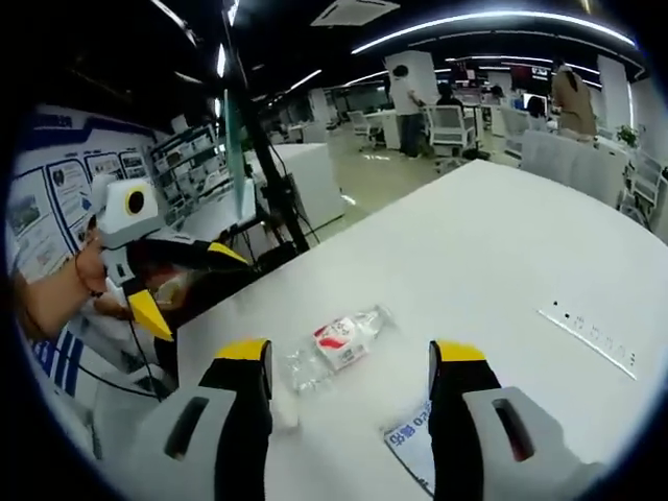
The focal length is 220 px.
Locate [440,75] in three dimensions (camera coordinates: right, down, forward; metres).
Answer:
(2.153, -3.795, 3.544)

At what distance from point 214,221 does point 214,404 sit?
473 mm

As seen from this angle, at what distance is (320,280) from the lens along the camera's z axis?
16.71 inches

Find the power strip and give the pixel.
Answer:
(595,334)

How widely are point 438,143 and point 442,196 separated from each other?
2443 mm

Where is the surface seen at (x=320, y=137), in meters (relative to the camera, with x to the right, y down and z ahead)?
(-0.344, -1.487, 2.816)

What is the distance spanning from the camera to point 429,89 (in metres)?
3.890

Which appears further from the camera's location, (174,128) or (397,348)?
(174,128)

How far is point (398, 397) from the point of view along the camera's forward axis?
0.215 m

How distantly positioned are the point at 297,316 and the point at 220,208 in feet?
1.168

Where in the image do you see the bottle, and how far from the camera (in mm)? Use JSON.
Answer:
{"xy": [340, 339], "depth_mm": 248}

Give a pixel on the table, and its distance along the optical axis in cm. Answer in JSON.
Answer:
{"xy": [470, 230], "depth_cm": 43.2}

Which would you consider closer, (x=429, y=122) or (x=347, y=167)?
(x=429, y=122)

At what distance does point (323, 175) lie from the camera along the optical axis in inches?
73.90

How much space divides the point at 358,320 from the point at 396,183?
2.614 metres

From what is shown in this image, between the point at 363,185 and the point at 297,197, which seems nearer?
the point at 297,197

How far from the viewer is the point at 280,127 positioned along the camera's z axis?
4418 millimetres

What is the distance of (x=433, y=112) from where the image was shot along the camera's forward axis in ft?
7.470

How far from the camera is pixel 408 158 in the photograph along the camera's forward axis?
3.429 metres

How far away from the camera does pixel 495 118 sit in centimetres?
343.7
